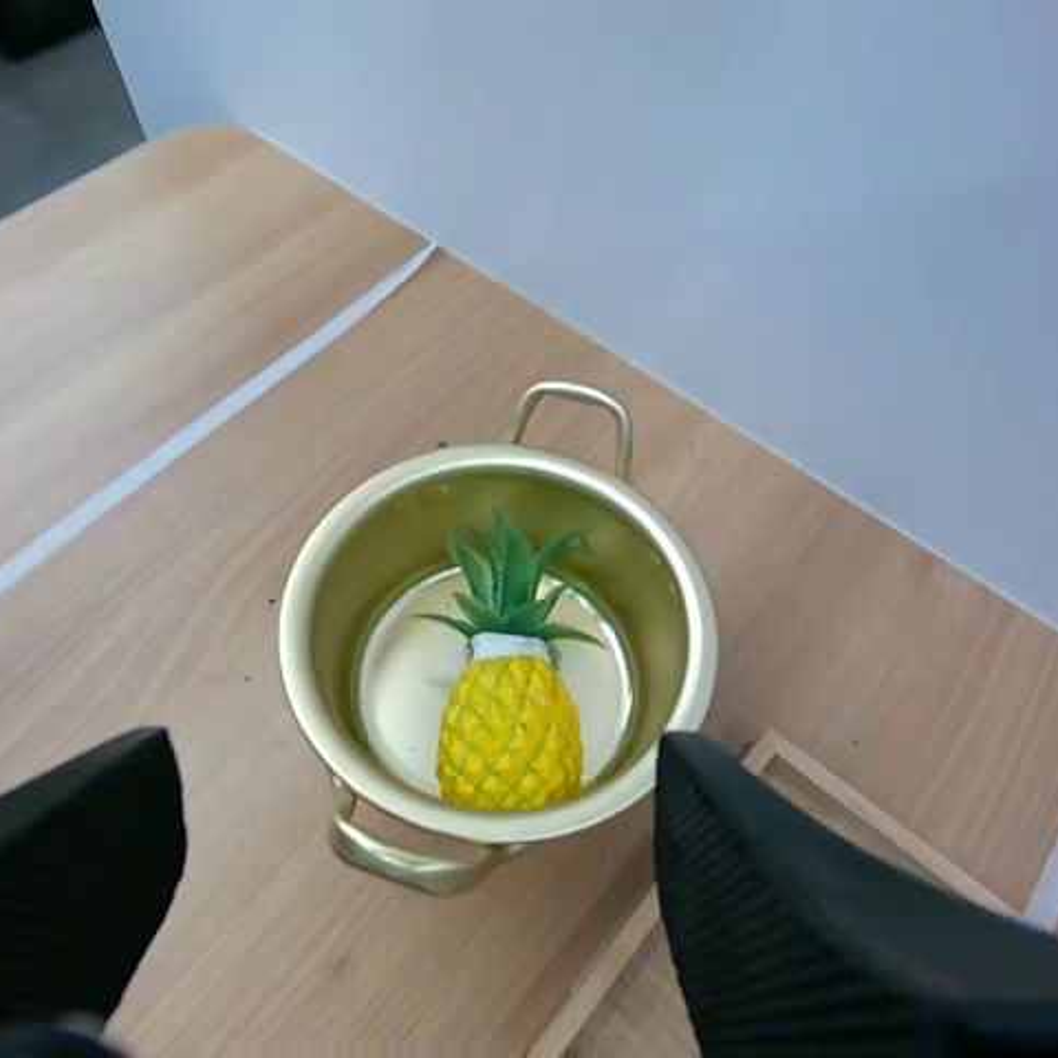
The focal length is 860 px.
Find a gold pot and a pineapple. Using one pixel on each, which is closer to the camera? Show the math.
Gold pot: pixel (369, 671), depth ~ 37.9 cm
Pineapple: pixel (512, 737), depth ~ 31.6 cm
Comparison: 31.6 < 37.9
Answer: pineapple
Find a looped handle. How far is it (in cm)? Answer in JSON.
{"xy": [569, 391], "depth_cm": 36.6}
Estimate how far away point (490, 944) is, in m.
0.332
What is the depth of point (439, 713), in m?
0.372
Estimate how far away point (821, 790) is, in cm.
34.8
